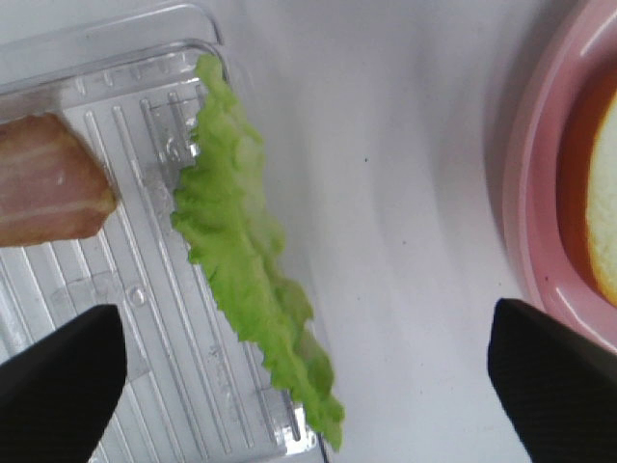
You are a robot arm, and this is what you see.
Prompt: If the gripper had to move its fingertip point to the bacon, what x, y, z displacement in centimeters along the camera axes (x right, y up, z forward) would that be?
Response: (-9.9, 3.8, 6.9)

